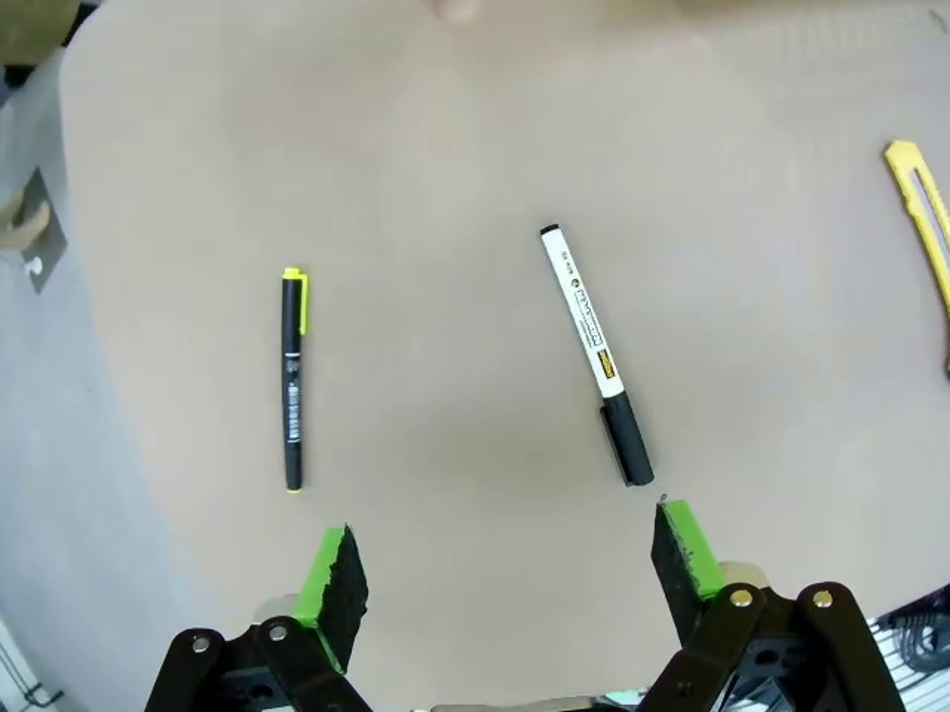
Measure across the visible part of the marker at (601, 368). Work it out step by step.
Physical span ≈ 14.3 cm
Endpoints: (553, 226), (641, 484)
Apparent span = √((641 − 553)² + (484 − 226)²) = 273 px
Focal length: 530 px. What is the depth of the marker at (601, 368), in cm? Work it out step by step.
Depth = focal length × physical span / apparent span = 530 × 14.3 / 273 = 27.8 cm
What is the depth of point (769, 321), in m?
0.25
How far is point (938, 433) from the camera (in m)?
0.24
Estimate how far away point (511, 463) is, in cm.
29.4
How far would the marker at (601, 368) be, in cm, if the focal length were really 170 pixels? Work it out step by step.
Depth = focal length × physical span / apparent span = 170 × 14.3 / 273 = 8.9 cm
